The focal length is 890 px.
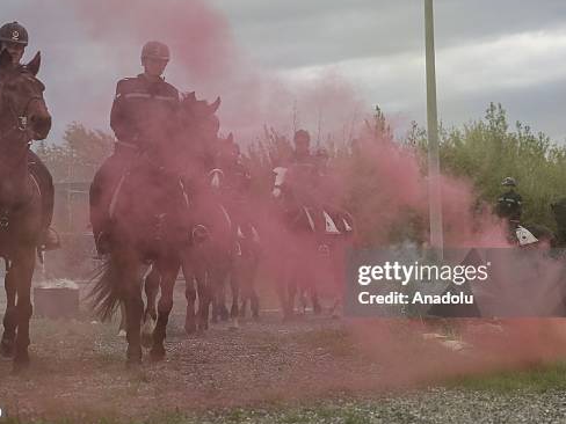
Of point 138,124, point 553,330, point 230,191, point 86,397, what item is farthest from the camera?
point 230,191

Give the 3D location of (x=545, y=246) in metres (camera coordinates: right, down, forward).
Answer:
(4.52, 0.59, 15.40)

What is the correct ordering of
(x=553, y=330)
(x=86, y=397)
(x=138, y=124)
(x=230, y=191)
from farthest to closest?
(x=230, y=191) > (x=553, y=330) > (x=138, y=124) > (x=86, y=397)

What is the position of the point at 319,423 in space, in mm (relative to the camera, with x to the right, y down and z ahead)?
(323, 1871, 7908)

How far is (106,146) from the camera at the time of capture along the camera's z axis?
13694 millimetres

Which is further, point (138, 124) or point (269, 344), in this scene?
point (269, 344)

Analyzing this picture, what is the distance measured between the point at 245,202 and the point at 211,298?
6.89ft

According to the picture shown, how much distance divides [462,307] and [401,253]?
2106mm

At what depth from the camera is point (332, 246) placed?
17.0 m

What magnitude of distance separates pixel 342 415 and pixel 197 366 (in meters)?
3.25

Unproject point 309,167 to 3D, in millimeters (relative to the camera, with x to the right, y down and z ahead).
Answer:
(473, -809, 16202)

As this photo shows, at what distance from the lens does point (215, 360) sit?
11.6 m

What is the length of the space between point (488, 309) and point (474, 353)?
8.78 feet

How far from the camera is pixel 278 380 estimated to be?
10.1 meters

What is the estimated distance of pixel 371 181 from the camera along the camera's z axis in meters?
17.2

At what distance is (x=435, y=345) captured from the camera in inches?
489

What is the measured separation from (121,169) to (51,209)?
100cm

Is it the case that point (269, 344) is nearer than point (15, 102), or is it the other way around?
point (15, 102)

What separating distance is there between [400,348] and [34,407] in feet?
18.7

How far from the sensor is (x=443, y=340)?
506 inches

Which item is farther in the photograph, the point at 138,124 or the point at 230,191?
the point at 230,191

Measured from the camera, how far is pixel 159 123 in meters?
10.5

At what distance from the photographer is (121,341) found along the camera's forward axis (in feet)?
45.2
